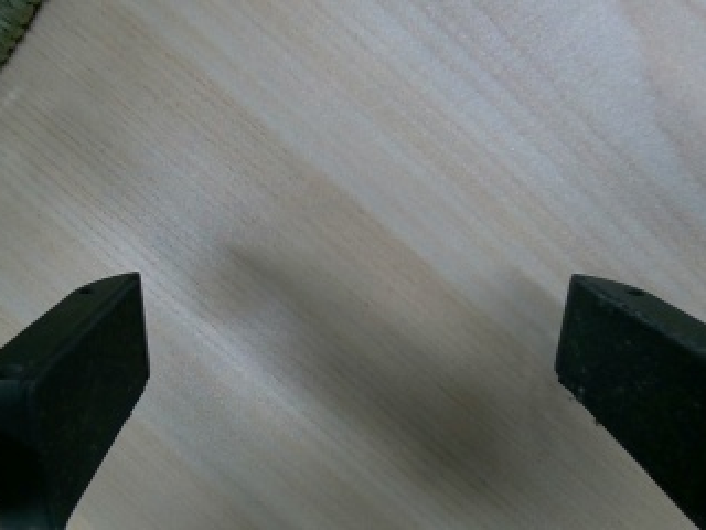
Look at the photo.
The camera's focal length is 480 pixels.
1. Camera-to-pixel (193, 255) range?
0.117m
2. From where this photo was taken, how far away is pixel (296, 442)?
0.126m
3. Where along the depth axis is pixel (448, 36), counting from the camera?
0.106m
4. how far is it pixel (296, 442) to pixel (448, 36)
0.105m
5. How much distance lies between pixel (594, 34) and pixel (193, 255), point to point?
0.102m
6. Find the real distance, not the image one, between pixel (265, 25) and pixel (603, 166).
0.081m
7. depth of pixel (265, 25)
0.107m
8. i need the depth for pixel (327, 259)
0.116m
